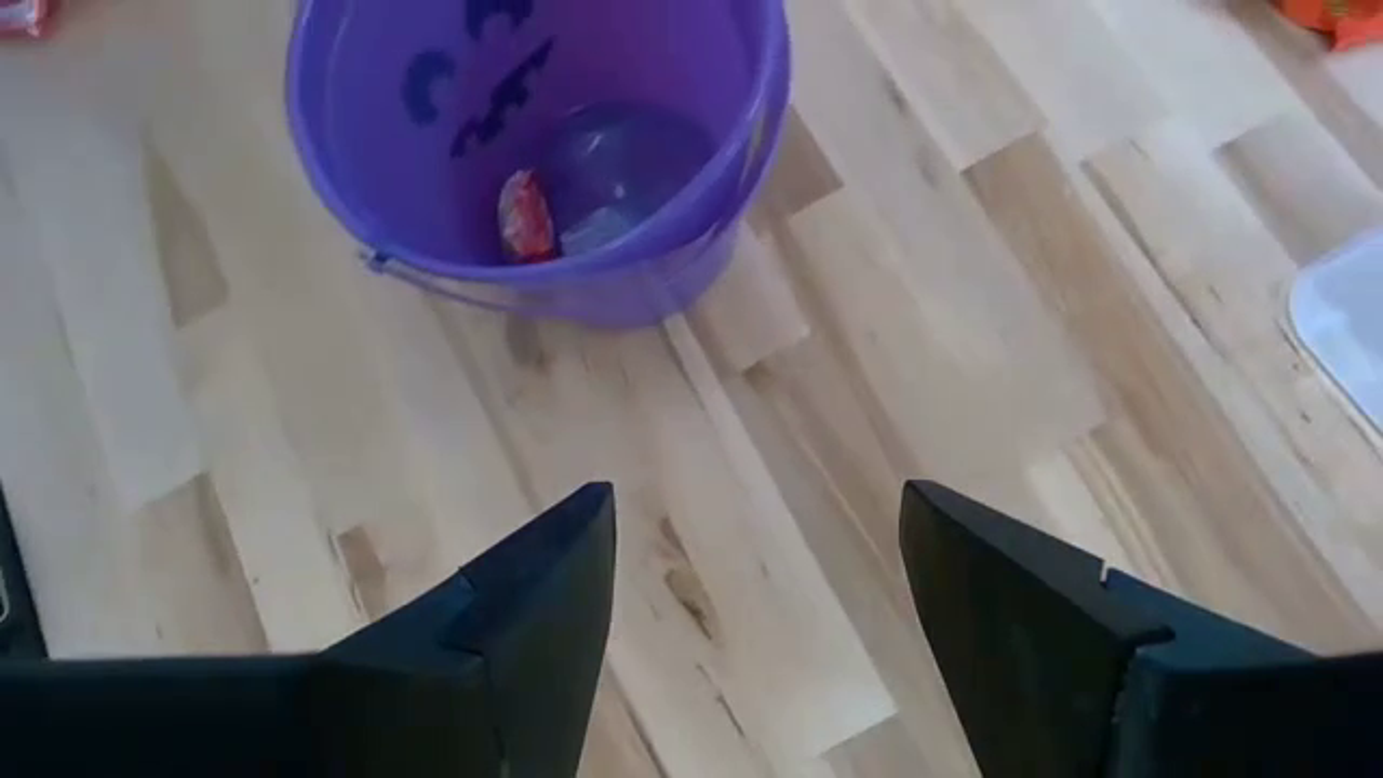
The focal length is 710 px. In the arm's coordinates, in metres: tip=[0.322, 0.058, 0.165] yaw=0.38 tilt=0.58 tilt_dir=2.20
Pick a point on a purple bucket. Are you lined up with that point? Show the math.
Purple bucket: at (411, 150)
Spot straight below the gripper: (804, 526)
Gap right in the picture: about -0.140 m
Gap up in the picture: about 0.135 m
Picture right, in the arm's axes = (cos(yaw), sin(yaw)) = (cos(0.38), sin(0.38)) = (0.929, 0.371)
Picture up, in the arm's axes = (-sin(yaw), cos(yaw)) = (-0.371, 0.929)
Move = gap right * picture right + gap up * picture up = -0.140 * (0.929, 0.371) + 0.135 * (-0.371, 0.929) = (-0.180, 0.073) m
Target = tip + move = (0.322, 0.058) + (-0.180, 0.073) = (0.142, 0.131) m
Distance to move = sqrt((-0.180)^2 + 0.073^2) = 0.194 m
Lined up (within 0.02 m)? 0.194 >= 0.02, so no
